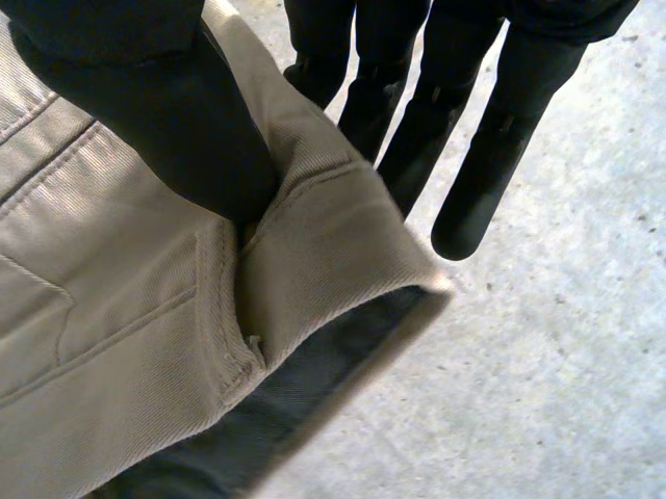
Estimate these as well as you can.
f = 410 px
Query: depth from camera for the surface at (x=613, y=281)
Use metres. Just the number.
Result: 0.644
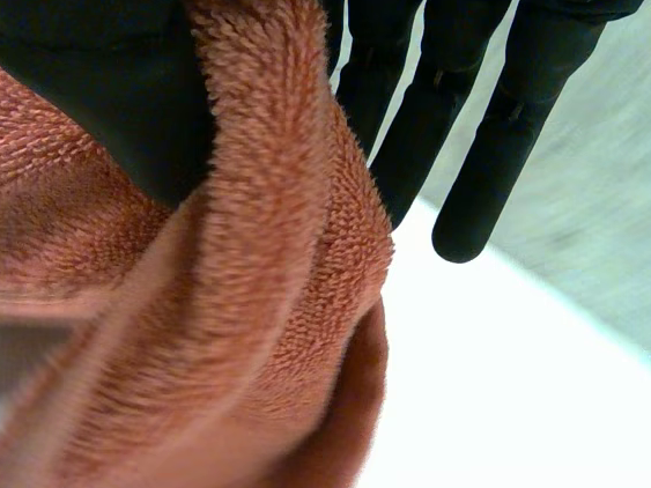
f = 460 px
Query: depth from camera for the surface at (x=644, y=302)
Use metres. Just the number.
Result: 0.570
